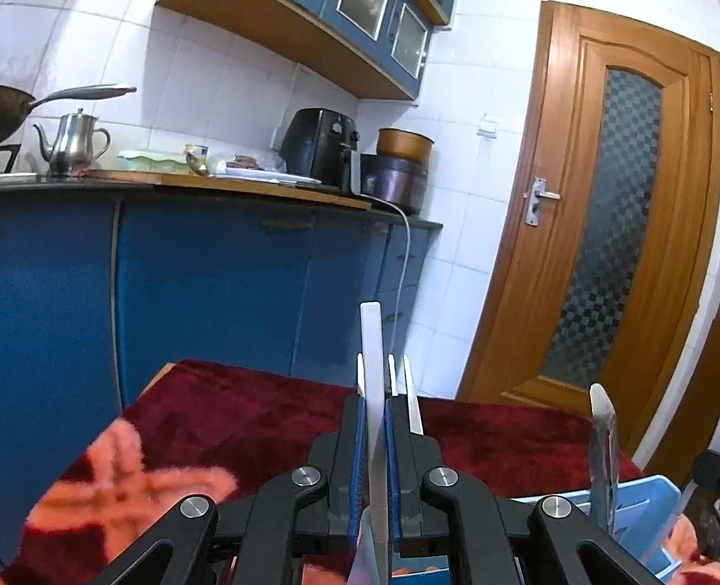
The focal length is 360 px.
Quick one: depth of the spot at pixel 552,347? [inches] Its depth is about 48.2 in.
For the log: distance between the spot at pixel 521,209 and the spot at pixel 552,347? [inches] I get 20.8 in.
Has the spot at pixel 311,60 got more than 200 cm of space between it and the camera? No
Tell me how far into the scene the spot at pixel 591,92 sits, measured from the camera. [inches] Its depth is about 39.6 in.
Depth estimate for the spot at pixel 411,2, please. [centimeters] It's 112.0 cm away.
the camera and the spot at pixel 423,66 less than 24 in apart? No
